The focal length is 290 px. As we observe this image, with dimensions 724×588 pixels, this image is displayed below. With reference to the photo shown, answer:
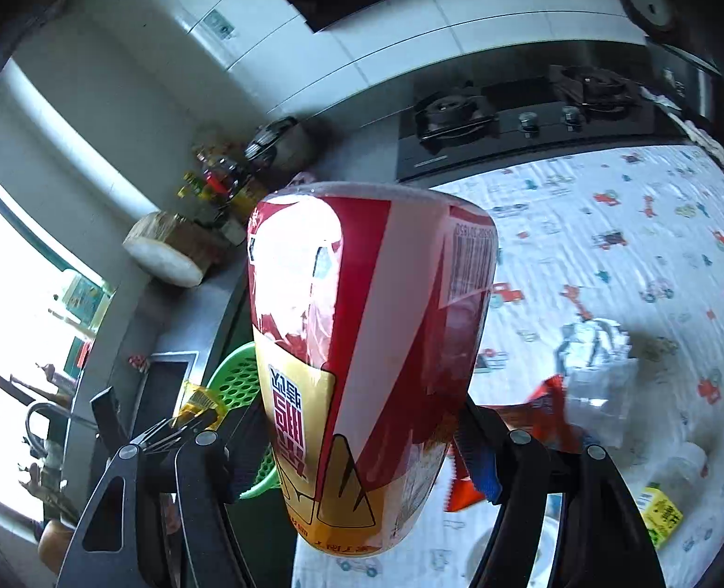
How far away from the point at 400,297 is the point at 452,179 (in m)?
0.469

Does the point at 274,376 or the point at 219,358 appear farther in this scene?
the point at 219,358

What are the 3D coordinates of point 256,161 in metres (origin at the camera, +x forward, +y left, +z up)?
(0.797, 0.332, 0.424)

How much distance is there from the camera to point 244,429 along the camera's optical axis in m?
0.081

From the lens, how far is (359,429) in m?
0.070

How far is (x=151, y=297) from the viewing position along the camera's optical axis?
87.6cm

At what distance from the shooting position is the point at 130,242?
2.176ft

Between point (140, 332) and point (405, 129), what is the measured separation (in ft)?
3.622

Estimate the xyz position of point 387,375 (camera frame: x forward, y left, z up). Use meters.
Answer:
(0.067, -0.006, -0.020)

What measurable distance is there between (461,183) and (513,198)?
104 millimetres

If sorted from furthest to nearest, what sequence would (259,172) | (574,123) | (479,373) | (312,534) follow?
(259,172), (574,123), (479,373), (312,534)

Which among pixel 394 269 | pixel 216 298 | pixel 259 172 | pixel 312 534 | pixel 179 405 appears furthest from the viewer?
pixel 259 172

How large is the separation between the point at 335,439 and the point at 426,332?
3.8 cm

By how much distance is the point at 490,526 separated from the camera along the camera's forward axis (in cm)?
17.3

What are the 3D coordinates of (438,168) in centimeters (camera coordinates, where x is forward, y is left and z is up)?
(51.1, -14.8, 24.7)

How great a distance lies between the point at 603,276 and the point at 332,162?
76.6cm

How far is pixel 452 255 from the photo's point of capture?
67 mm

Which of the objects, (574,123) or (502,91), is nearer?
(574,123)

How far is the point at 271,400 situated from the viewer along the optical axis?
3.23 inches

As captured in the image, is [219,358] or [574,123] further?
[219,358]

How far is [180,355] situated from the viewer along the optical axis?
66.2 cm

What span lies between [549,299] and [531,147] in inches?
13.23

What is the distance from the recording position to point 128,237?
2.211ft
